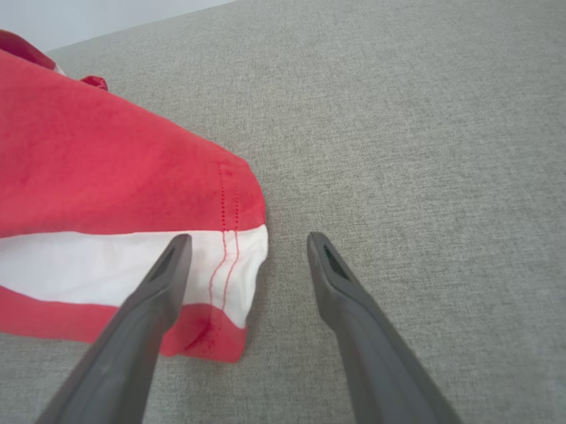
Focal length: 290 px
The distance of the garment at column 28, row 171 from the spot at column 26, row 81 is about 4.1 centimetres.
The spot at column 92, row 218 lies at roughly 11.6 centimetres from the camera.
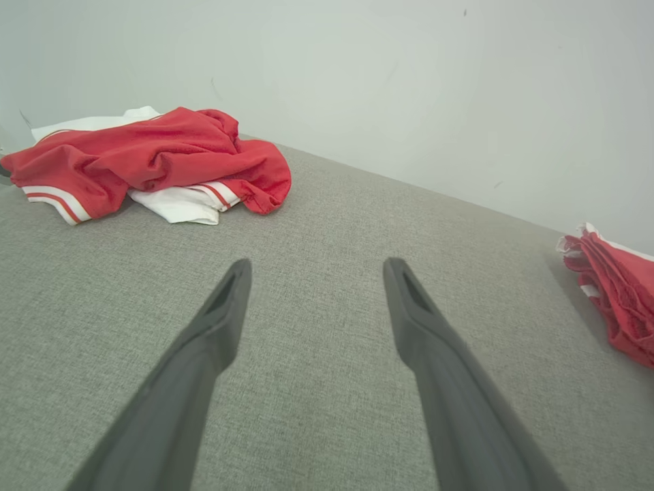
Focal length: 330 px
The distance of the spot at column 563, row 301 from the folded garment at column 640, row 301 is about 5.6 centimetres.
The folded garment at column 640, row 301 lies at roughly 27.3 centimetres from the camera.
